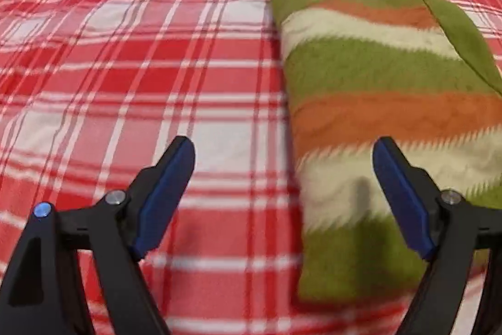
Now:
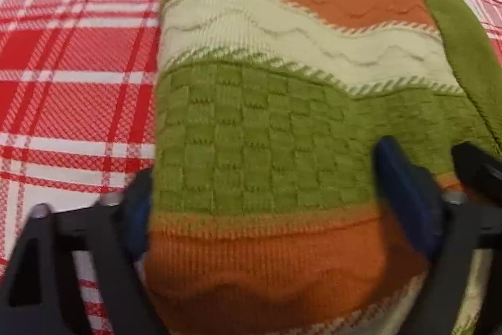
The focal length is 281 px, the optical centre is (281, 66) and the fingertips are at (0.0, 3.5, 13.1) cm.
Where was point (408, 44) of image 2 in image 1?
[422, 35]
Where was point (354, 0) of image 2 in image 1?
[386, 14]
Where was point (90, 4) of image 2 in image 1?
[221, 25]
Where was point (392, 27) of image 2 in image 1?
[411, 26]
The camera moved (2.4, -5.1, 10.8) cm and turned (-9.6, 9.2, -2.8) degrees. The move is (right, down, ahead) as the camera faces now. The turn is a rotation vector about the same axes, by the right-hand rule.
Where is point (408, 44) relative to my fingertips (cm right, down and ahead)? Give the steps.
Same point in image 1: (422, 35)
Lens distortion: significant, but it mostly cancels in the depth
Without the rotation = (422, 35) rotated by (9.6, -9.2, 2.8) degrees = (375, -5)
Disparity in y = -5 - 44 = -49 px
Pixels from centre = -5 - 66 = -71 px
Depth = (focal length · move down - pixels from centre · move ahead) / disparity = (281 · (-5.1) - (-71) · 10.8) / (-49) = (-1433.1 - (-766.8)) / (-49) = -666.3 / (-49) = 13.6 cm
Right of the camera ≈ 6.6 cm
Down from the camera ≈ -1.1 cm
Offset = (right, down, depth) - fingertips = (6.6, -1.1, 13.6) - (0.0, 3.5, 13.1) = (6.6, -4.6, 0.5) cm
If I closed now, would that point be between the fingertips? no
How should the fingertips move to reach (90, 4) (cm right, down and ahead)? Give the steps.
Same point in image 1: (221, 25)
Lens distortion: too large to triangulate
Depth ≈ 15.0 cm
Right of the camera ≈ -12.6 cm
Down from the camera ≈ -4.1 cm
Offset = (right, down, depth) - fingertips = (-12.6, -4.1, 15.0) - (0.0, 3.5, 13.1) = (-12.6, -7.6, 1.9) cm
If I closed now, would that point be between the fingertips? no
